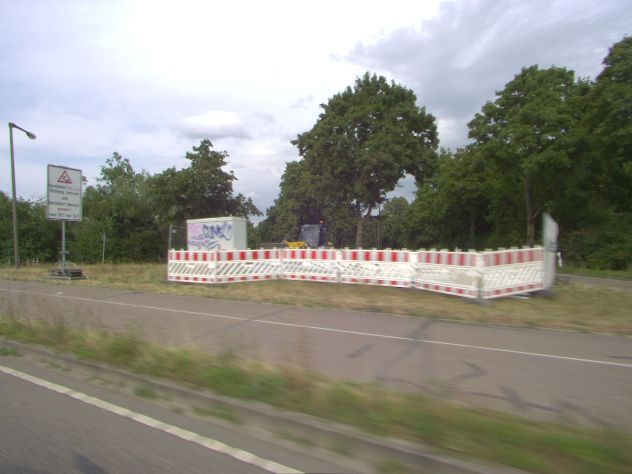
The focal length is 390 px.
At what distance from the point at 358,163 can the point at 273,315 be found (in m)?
18.5

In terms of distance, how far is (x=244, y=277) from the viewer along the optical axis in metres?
12.1

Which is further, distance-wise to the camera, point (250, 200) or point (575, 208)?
point (250, 200)

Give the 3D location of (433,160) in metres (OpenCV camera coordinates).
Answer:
(8.38, -5.22, 27.86)

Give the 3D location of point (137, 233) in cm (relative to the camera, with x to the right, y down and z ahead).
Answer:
(-1710, -32, 3691)

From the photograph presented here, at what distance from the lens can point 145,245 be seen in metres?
36.4

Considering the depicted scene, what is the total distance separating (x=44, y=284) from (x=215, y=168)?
62.7 feet

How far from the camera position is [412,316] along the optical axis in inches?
278

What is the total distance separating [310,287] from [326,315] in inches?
140

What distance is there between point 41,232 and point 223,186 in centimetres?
1636

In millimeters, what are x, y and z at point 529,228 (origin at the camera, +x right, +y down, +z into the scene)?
(16346, -609, 29855)

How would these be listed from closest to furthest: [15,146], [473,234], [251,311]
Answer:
[251,311] → [15,146] → [473,234]

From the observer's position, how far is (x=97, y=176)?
157 feet

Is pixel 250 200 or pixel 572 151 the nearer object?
pixel 572 151

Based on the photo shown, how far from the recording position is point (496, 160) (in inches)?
1143

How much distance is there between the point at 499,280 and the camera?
11226 mm

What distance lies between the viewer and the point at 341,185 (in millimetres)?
29474

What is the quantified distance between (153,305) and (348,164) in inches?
886

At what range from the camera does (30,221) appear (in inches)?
1292

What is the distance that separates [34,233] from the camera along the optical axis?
3320cm

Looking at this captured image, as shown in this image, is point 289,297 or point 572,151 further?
point 572,151

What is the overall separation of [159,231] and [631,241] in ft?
133

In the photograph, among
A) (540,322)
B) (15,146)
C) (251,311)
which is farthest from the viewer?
(15,146)
